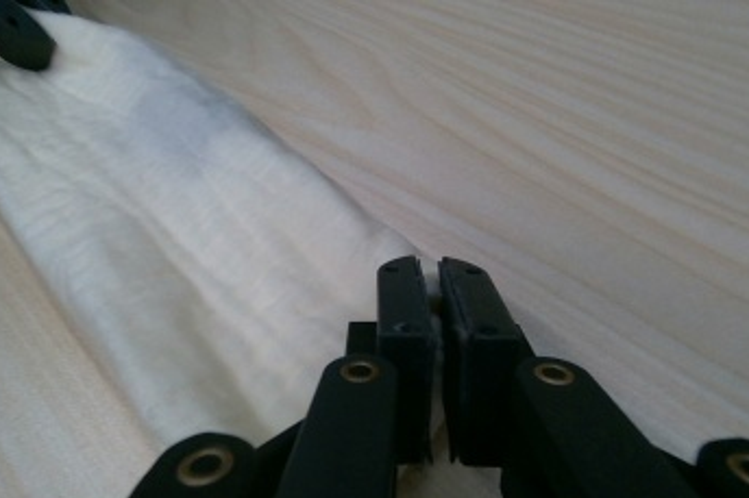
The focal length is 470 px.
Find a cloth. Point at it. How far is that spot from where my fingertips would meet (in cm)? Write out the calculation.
Where the fingertips would meet: pixel (417, 297), depth ≈ 11.2 cm
Cloth: pixel (205, 255), depth ≈ 11.6 cm
Forward = object depth - fingertip depth = 11.6 - 11.2 = 0.4 cm
Right of the fingertips ≈ -5.2 cm
Down from the fingertips ≈ -1.0 cm
Distance = √(forward² + right² + down²) = √(0.4² + (-5.2)² + (-1.0)²) = 5.3 cm
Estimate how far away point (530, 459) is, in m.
0.063
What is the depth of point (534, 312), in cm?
11.7
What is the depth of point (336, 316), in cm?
9.9
